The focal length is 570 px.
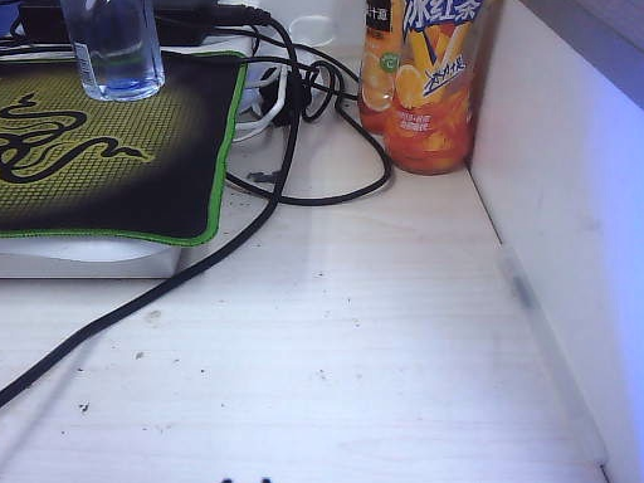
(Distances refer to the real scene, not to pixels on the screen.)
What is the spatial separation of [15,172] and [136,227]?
0.304 ft

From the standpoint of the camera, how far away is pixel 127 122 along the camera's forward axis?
367mm

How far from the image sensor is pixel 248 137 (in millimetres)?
464

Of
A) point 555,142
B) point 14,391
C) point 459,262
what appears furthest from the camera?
point 459,262

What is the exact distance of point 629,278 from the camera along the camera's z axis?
0.784ft

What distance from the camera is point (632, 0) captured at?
0.809 feet

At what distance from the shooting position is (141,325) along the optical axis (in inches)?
12.28

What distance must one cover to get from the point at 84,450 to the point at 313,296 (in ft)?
0.480

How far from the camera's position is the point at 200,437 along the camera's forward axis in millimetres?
255

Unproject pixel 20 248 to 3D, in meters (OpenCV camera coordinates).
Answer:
(-0.147, 0.003, 0.275)

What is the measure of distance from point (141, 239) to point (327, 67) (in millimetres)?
376

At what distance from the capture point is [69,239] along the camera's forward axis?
0.275 metres

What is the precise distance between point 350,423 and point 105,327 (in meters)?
0.144

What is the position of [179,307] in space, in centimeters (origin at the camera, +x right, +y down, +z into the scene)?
(-8.2, 3.8, 32.4)

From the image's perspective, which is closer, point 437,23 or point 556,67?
point 556,67

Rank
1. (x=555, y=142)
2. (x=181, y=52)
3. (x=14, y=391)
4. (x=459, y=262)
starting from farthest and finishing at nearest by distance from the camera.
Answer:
1. (x=181, y=52)
2. (x=459, y=262)
3. (x=555, y=142)
4. (x=14, y=391)

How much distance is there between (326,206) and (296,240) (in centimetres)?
4.7

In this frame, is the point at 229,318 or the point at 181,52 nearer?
the point at 229,318

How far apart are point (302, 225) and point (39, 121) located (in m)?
0.184

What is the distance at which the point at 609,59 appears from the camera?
0.260 m

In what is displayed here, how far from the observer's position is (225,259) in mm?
362

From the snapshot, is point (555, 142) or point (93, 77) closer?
point (555, 142)

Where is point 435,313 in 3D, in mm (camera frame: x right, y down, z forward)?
(64, 41, 326)
